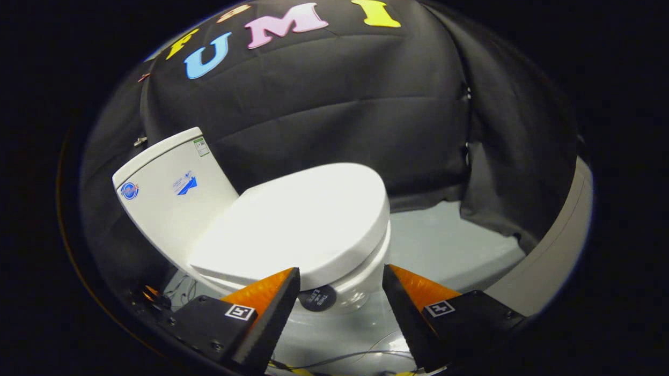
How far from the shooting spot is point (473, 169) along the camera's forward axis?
0.628 meters

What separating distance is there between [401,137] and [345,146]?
0.231 meters

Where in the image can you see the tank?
[172,195]

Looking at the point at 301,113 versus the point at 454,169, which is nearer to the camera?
the point at 301,113

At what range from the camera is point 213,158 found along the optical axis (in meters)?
0.424

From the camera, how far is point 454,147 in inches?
25.49

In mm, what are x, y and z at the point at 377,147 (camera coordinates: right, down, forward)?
(173, -187, 676)

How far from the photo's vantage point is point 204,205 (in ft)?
1.175

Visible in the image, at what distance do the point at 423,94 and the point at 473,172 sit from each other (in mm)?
468

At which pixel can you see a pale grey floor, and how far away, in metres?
(448, 238), 0.625 metres

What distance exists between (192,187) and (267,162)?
0.412 m

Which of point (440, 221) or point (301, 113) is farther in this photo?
point (440, 221)

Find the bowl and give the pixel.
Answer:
(362,286)

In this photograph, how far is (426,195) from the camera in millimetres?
791

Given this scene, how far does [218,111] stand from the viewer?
23.22 inches

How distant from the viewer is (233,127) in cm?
63.5

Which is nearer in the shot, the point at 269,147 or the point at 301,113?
the point at 301,113

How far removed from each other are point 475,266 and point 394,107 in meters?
0.791

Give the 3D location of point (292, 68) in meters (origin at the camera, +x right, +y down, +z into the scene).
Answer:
(-0.166, -0.528, 0.507)

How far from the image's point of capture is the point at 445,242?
0.616m
